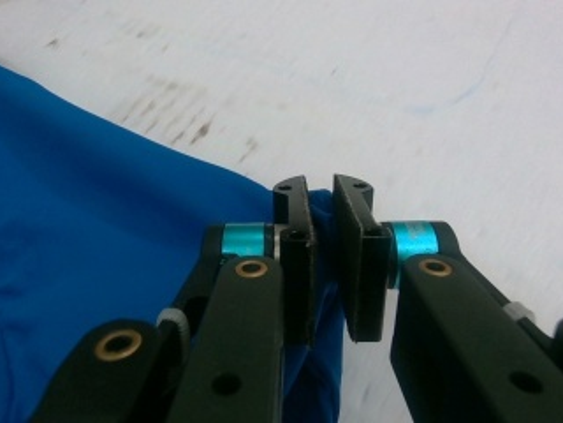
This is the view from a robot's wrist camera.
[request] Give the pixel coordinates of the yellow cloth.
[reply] Not in the image
[request] Where in the image do you see a blue cloth, and how far from the camera (in m)?
[reply] (41, 192), 0.186 m
